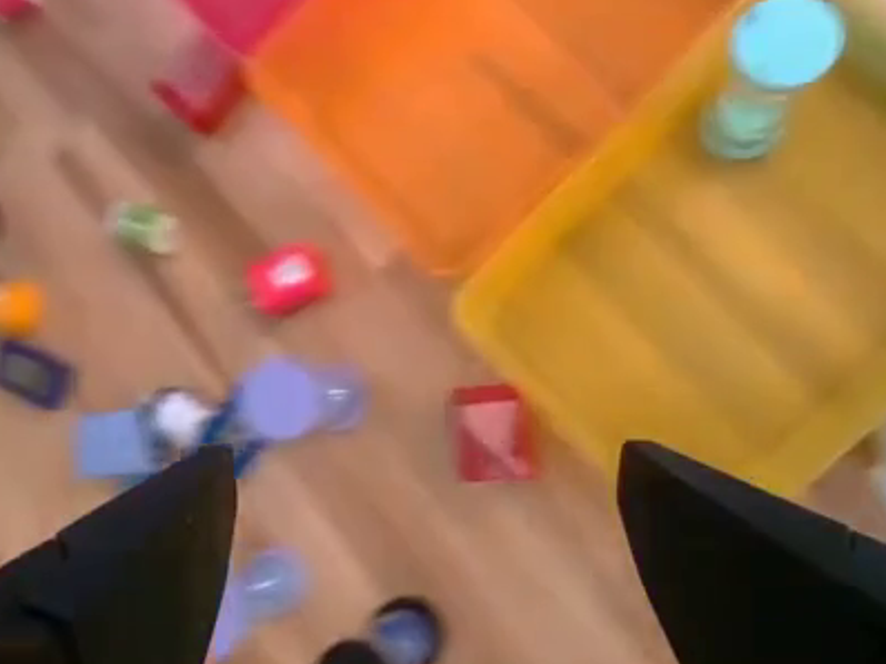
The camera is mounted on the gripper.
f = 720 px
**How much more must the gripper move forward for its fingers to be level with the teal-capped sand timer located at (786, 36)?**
Looks like 10.0 in.

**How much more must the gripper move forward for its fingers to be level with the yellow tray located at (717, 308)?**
Looks like 11.7 in.

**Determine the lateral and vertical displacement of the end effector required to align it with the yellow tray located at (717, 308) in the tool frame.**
The gripper should go 7.4 in to the right and 2.7 in down.

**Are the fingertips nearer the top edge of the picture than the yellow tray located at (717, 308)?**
No.

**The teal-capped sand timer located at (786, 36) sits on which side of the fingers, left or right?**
Right, as far as I can tell.

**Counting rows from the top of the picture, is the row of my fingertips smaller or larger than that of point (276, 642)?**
The row number is smaller for the fingertips.

